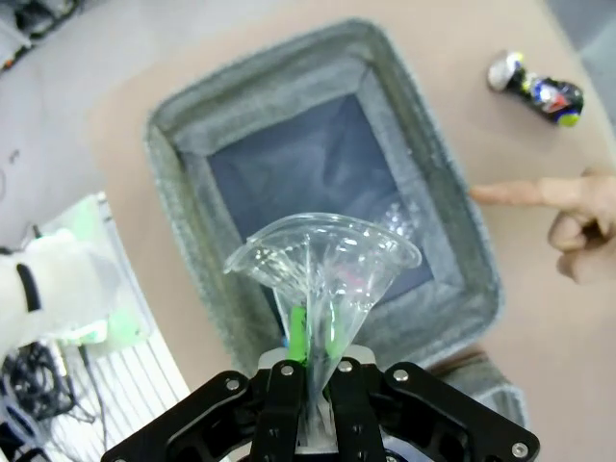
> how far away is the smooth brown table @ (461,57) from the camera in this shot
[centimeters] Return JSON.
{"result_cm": 33.8}
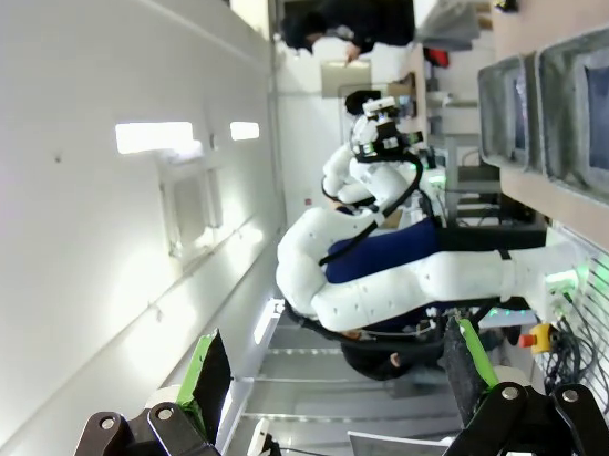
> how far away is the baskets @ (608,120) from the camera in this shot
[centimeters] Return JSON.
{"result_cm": 45.9}
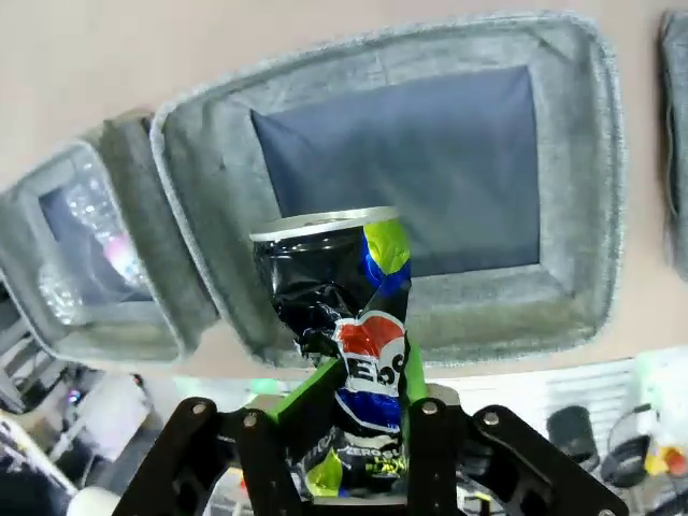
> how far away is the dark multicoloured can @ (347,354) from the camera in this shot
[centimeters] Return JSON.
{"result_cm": 11.9}
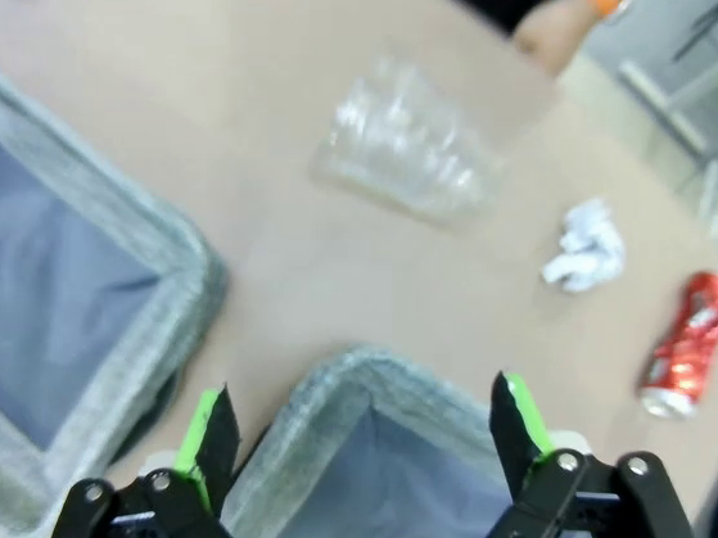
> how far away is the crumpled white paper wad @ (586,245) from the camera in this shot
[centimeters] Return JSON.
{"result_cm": 32.8}
